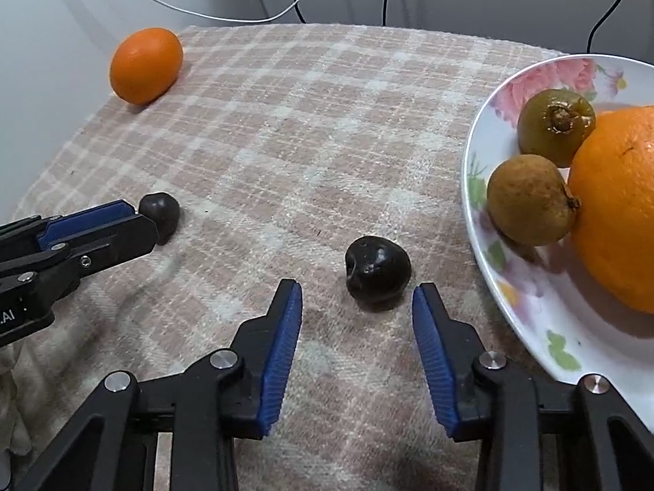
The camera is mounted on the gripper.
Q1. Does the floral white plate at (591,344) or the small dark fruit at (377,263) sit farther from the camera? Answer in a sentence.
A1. It's the small dark fruit.

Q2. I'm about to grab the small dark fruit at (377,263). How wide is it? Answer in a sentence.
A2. I'd estimate 23 millimeters.

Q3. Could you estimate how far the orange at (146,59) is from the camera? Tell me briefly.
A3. 250 millimeters.

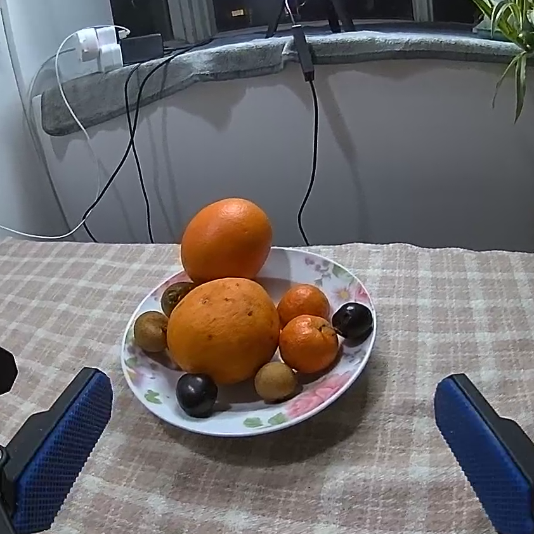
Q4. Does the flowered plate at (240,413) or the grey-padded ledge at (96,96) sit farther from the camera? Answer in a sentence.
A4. It's the grey-padded ledge.

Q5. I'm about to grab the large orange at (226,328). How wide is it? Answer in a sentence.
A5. I'd estimate 71 millimeters.

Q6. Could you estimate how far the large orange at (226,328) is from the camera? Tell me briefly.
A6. 222 millimeters.

